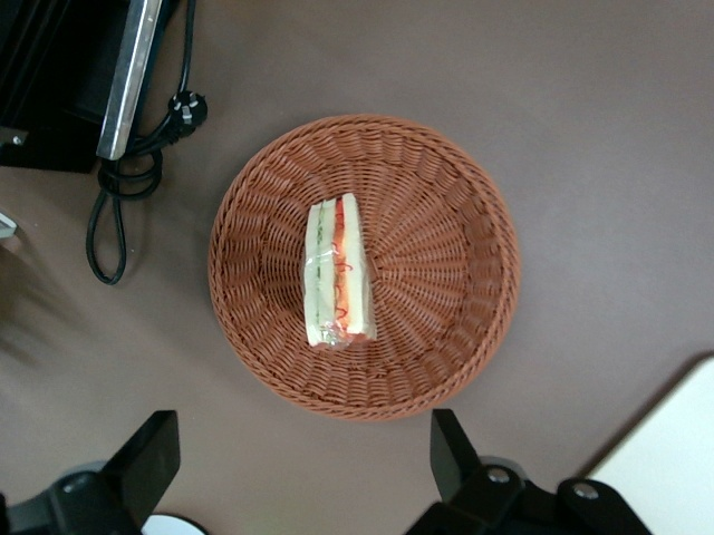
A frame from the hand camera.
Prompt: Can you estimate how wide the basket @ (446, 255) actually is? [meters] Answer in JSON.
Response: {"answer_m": 0.293}

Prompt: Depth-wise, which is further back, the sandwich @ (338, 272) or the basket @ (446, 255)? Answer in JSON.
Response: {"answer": "basket"}

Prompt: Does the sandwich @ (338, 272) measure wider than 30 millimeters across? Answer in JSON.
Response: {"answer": true}

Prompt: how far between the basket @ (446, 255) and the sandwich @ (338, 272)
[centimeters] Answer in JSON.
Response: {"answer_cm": 12.5}

